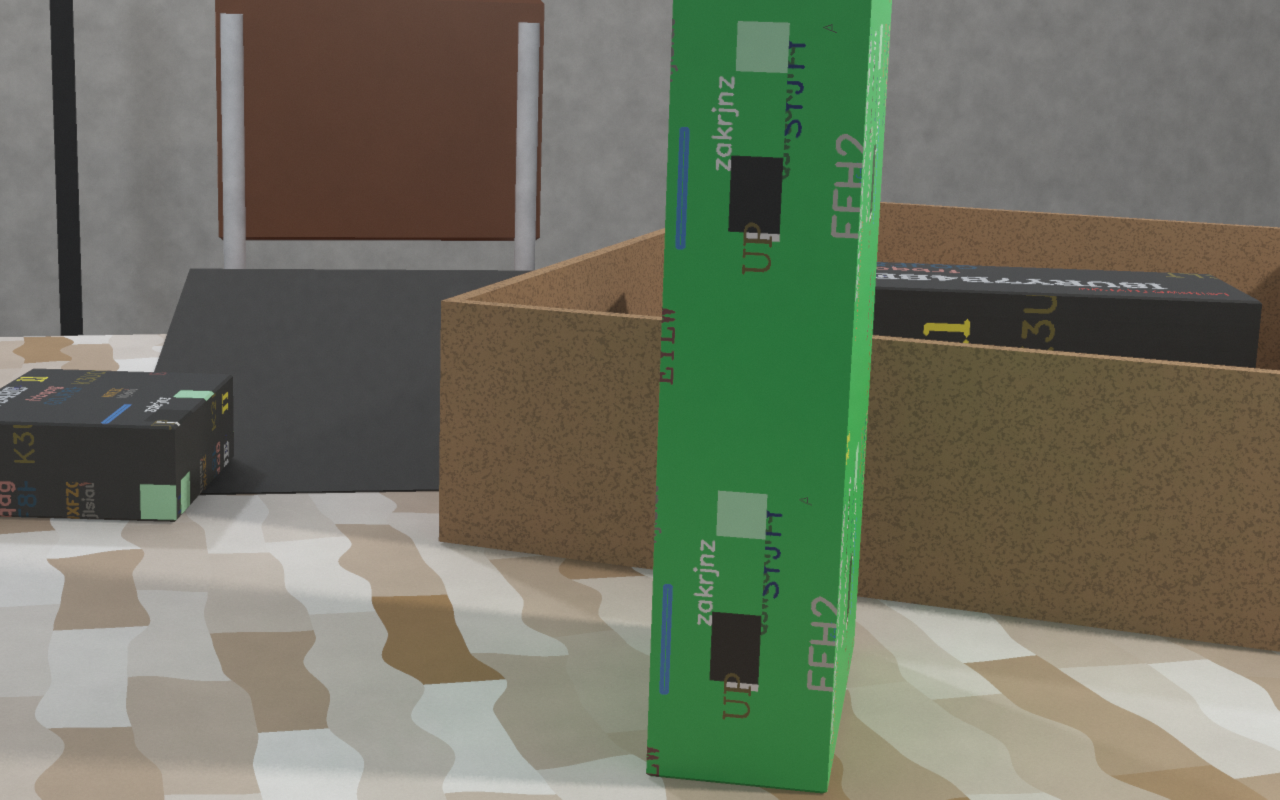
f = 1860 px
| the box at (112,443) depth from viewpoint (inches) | 22.7 |
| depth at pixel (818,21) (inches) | 14.4 |
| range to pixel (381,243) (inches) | 170.0 |
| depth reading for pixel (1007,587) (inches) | 20.4 |
